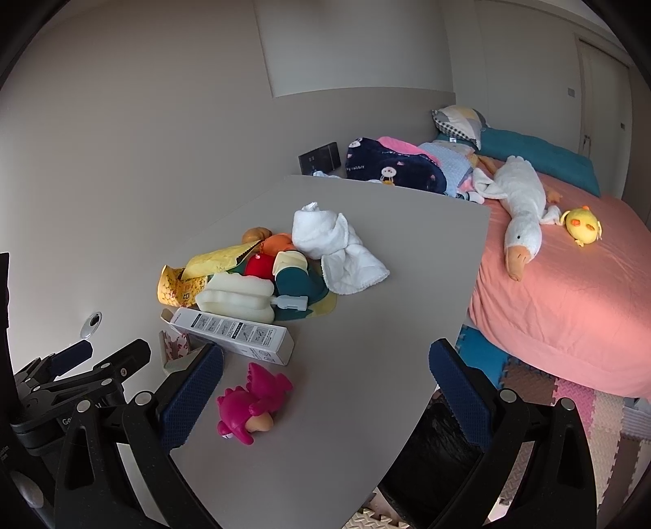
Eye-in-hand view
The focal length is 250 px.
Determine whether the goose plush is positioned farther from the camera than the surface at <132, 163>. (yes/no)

Yes.

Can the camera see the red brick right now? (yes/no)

No.

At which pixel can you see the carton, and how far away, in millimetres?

<240, 334>, 214 mm

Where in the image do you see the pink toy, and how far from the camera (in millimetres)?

<252, 403>, 155 mm

